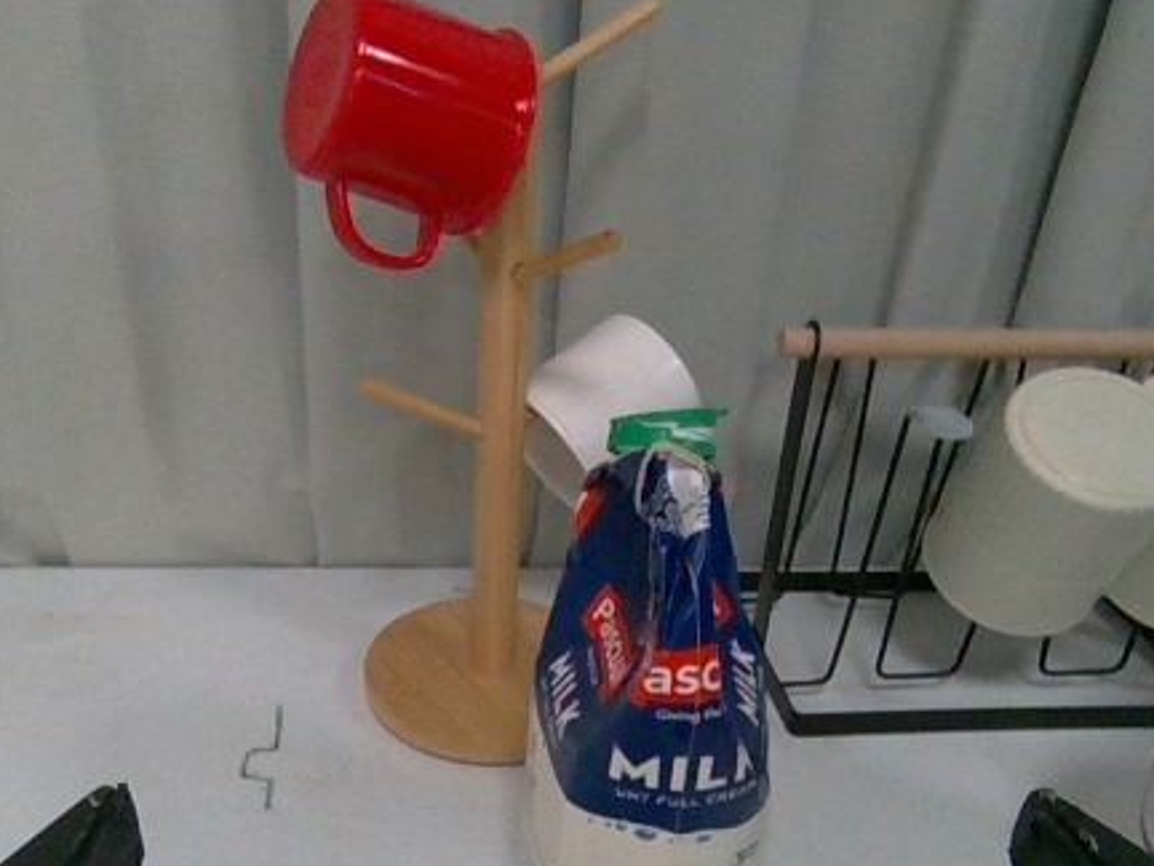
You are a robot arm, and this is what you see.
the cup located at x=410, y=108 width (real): 3.5 in.
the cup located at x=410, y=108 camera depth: 14.1 in.
